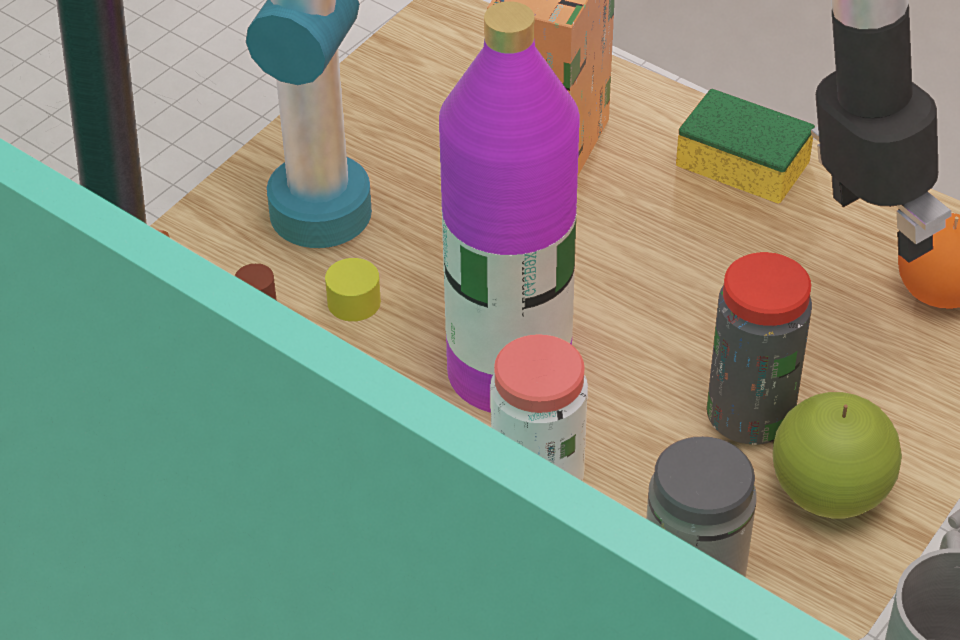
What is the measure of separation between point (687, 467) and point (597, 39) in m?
0.41

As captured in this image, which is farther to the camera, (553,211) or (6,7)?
(6,7)

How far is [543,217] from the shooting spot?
126.8 cm

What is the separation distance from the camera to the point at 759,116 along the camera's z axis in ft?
5.09

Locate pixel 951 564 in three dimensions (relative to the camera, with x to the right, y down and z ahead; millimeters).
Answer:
(282, 146, 1203)

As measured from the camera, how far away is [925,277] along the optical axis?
1.43 metres

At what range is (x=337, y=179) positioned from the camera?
58.57 inches

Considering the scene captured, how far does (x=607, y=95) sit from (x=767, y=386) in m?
0.35

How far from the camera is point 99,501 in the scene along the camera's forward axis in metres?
1.03

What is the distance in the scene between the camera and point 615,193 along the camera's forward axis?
1.55m

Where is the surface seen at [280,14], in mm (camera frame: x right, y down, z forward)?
(-135, -207, 1363)

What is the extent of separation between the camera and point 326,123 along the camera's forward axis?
4.740ft

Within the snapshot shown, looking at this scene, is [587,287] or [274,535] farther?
[587,287]

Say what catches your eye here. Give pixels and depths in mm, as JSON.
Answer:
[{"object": "cylinder", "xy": [353, 289], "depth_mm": 1444}, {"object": "sponge", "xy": [744, 145], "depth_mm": 1529}]

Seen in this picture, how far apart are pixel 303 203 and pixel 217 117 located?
0.17 m

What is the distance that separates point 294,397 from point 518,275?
0.48 metres

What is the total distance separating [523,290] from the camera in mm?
1308

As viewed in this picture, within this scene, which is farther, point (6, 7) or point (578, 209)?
point (6, 7)
